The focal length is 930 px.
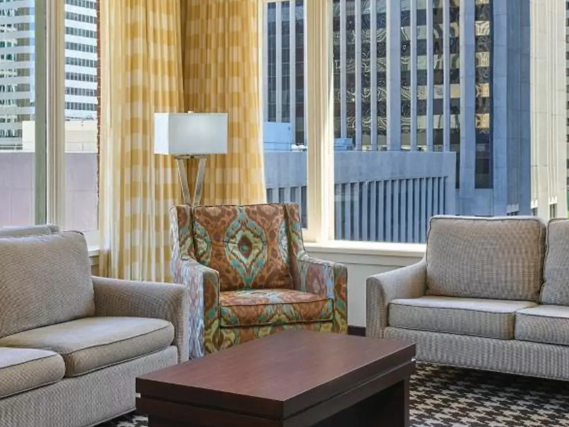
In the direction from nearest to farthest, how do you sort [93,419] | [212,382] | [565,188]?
1. [212,382]
2. [93,419]
3. [565,188]

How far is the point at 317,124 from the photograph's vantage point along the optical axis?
646 centimetres

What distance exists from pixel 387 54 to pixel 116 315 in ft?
8.84

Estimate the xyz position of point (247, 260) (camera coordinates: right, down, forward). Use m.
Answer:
(-0.22, 0.27, 5.47)

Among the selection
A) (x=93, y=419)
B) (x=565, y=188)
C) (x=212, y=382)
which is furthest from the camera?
(x=565, y=188)

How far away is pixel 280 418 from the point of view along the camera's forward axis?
286 cm

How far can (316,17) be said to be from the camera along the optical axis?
639 centimetres

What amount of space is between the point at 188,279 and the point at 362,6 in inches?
93.8

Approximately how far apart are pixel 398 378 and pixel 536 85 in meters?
2.93

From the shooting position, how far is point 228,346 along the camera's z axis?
4.94 meters

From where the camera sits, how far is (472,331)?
15.8 feet

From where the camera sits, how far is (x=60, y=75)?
5703mm

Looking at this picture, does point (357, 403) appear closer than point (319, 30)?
Yes

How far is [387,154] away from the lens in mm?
6324

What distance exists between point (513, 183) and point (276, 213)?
1.52 meters

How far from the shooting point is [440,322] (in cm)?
491

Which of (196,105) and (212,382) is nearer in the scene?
(212,382)

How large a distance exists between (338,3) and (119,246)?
7.35 feet

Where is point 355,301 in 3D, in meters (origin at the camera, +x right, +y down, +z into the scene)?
(0.46, 0.58, 6.22)

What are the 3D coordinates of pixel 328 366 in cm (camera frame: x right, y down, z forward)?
(15, 54, 336)

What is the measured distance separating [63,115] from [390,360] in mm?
3062

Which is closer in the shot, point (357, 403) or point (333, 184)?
point (357, 403)

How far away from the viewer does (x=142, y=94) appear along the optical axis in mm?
6060
